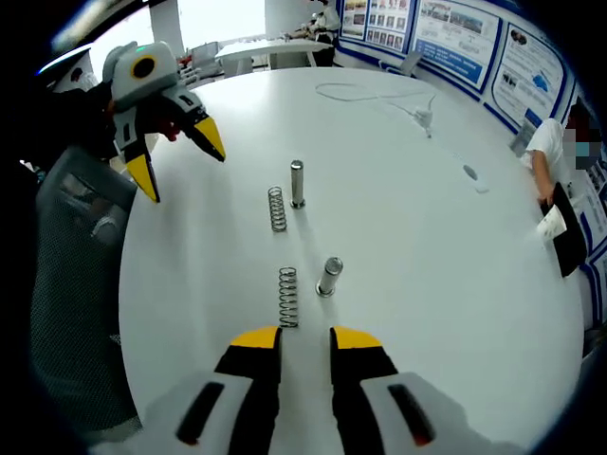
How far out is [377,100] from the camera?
1.354 ft

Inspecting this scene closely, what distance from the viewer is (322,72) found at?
1.787 ft

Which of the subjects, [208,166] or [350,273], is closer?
[350,273]

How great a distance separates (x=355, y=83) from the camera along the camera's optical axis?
1.571 feet

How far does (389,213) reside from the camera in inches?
8.63

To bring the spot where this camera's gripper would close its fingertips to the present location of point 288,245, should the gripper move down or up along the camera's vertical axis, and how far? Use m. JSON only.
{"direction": "up", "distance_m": 0.050}

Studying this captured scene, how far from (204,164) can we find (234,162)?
0.052 meters

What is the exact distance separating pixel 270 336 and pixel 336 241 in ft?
0.402

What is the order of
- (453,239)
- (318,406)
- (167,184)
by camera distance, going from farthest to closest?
(167,184) > (453,239) > (318,406)

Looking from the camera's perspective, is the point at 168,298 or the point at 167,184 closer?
the point at 168,298

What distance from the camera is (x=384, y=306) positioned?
0.165 m

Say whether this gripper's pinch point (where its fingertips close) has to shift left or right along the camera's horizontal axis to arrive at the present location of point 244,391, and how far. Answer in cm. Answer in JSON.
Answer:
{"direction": "left", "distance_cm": 2.7}

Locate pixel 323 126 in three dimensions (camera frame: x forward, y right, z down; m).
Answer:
(0.315, 0.030, -0.189)

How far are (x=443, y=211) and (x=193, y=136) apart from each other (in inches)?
12.16

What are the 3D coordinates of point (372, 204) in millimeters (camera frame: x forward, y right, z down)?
(225, 77, -35)

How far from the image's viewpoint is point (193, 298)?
0.537 ft

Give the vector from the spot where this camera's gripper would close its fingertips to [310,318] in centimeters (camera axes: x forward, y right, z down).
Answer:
(3.5, -0.1, 1.1)

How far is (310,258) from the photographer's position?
0.189 metres

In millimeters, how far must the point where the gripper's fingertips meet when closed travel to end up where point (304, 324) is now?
36

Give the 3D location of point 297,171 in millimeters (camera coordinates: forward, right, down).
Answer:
(173, -9, -57)

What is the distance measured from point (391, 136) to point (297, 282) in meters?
0.306

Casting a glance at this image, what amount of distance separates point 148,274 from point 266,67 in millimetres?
4409

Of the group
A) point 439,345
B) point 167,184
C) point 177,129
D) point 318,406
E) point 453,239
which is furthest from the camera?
point 167,184

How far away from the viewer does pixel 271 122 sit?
0.321 meters

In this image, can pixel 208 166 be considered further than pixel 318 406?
Yes

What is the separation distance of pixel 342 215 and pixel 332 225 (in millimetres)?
18

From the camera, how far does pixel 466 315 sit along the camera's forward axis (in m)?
0.155
